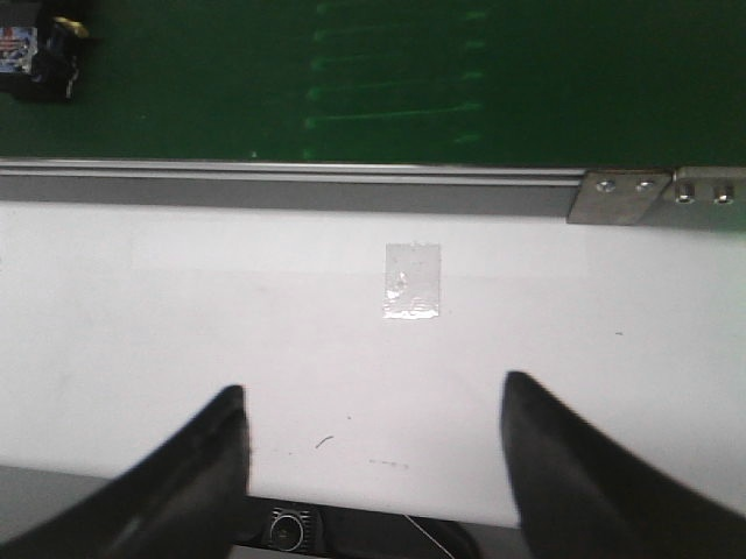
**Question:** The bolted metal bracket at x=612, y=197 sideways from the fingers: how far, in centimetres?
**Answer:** Maybe 10.6 cm to the right.

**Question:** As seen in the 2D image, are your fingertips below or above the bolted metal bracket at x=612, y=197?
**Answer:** In the 2D image, the fingertips are below the bolted metal bracket at x=612, y=197.

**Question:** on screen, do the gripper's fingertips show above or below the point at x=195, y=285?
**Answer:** The gripper's fingertips appear below the point at x=195, y=285 in the photo.

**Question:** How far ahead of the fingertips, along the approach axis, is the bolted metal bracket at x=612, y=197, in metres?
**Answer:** The bolted metal bracket at x=612, y=197: 0.158 m.

